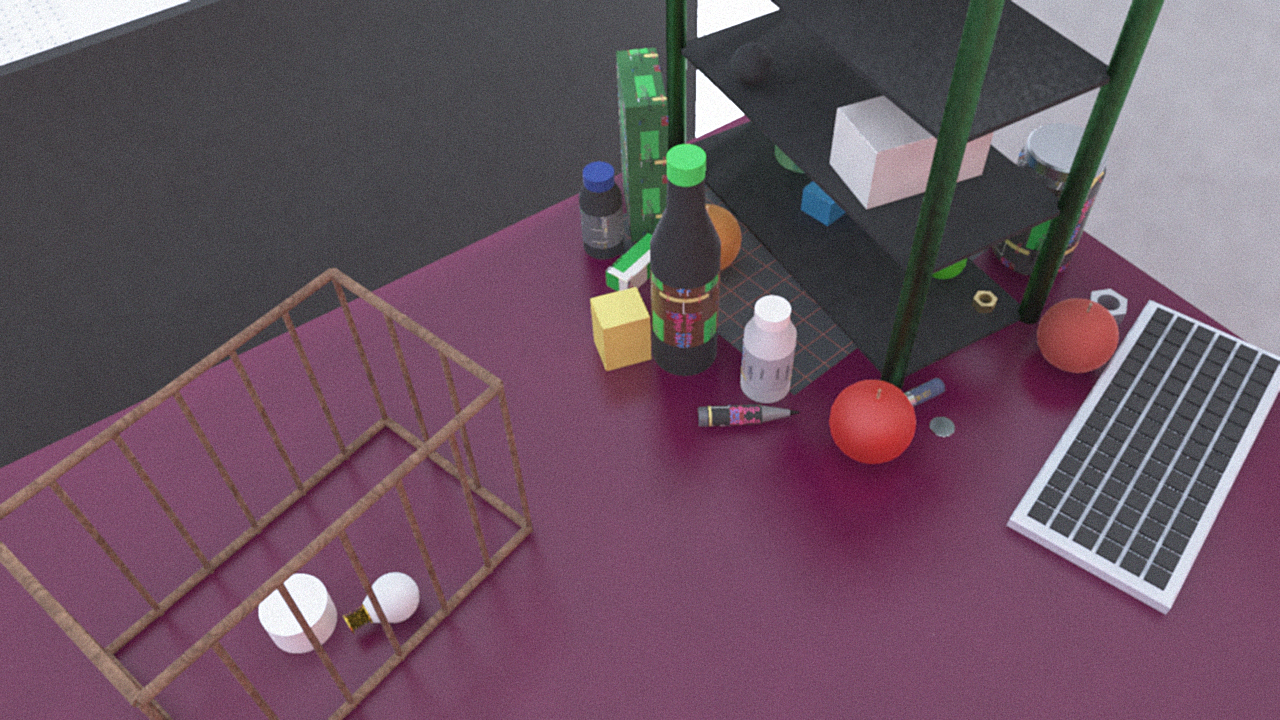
**How far does the bottle at 768,351 sit from the coin at 942,427?**
17.2 centimeters

**Range to point 1139,613?**
79.7 centimeters

**Depth to the coin at 942,427, please.**
91.1 centimeters

**Could you estimate how far point 760,90 is from the camera?**
100.7 centimeters

**Would you say point 1022,271 is behind the bottle at 768,351, depth-wise, from the camera's view?**
Yes

**Point 1055,692 further away than point 799,440?**
No

**Let me check the distance from point 760,90 to point 799,440.**
34.6 centimeters

